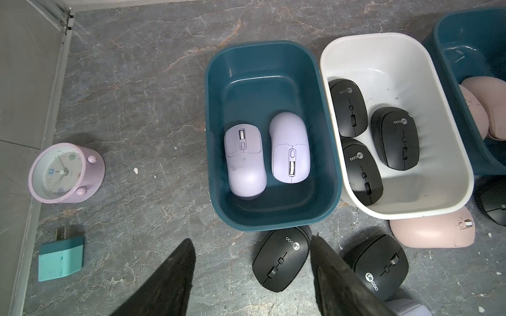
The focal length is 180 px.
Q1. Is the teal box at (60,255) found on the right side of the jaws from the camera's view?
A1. nope

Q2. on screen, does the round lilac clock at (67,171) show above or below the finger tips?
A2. above

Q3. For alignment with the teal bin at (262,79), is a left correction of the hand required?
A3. nope

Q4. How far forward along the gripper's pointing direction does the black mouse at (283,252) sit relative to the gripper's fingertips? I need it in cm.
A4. 9.0 cm

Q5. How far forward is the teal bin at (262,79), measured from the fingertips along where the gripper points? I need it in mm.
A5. 277 mm

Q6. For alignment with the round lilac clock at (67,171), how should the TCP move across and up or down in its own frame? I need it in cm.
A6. left 28.1 cm / down 5.9 cm

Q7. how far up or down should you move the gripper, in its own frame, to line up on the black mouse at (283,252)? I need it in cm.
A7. down 13.0 cm

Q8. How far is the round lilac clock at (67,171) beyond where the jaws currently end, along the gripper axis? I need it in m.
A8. 0.164 m

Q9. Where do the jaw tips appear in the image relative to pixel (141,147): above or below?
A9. below

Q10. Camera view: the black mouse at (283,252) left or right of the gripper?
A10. right

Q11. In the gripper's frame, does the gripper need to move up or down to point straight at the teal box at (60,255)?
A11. down

